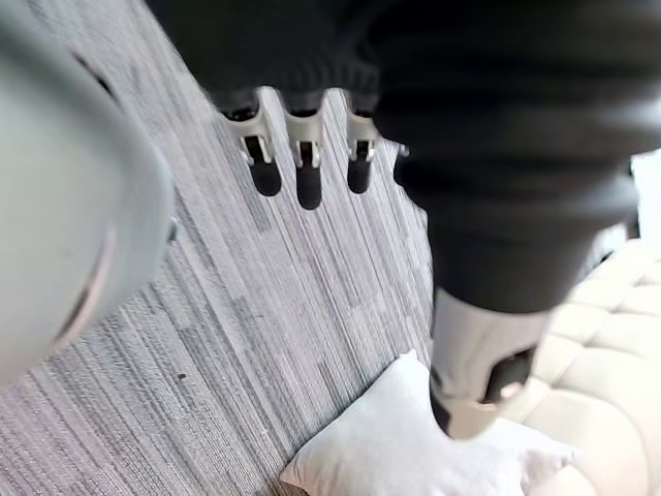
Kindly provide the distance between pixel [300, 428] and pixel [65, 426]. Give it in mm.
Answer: Approx. 399 millimetres
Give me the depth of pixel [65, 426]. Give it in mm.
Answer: Approx. 472 millimetres
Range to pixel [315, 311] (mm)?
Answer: Approx. 684 millimetres
